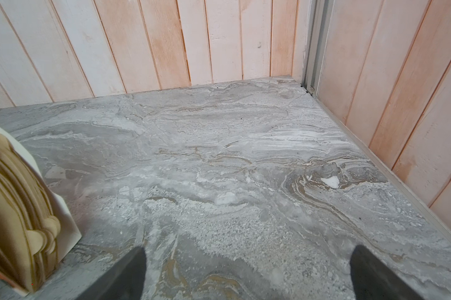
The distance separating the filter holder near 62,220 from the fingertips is 193 mm.
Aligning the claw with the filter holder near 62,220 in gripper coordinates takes 166 mm to the left and 61 mm down.
